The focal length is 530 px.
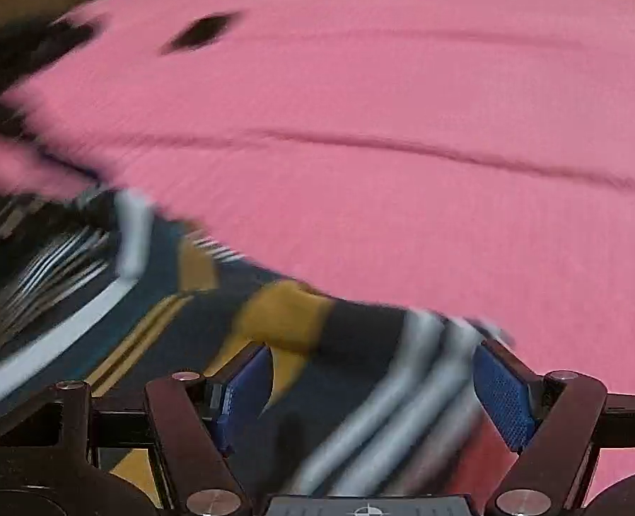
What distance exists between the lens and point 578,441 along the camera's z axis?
0.230 feet

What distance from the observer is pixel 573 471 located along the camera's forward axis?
0.06 meters

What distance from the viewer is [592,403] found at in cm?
8.1

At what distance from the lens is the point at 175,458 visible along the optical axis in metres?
0.07

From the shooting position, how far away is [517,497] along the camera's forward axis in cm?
5.9

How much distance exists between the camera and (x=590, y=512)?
0.05m

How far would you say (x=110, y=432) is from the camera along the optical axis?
88 millimetres

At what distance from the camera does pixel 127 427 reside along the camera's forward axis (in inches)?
3.49

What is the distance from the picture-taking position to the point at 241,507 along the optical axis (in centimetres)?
6.1
